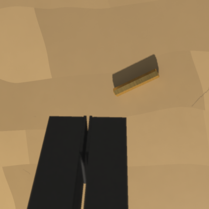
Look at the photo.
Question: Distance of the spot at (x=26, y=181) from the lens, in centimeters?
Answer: 30.4 cm

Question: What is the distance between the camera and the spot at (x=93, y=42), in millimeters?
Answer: 257 mm

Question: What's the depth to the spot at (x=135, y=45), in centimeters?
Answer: 24.7 cm

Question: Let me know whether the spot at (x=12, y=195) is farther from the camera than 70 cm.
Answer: Nope

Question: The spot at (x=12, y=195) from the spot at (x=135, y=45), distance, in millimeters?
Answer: 211 mm

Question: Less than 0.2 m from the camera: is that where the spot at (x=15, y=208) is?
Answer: Nope

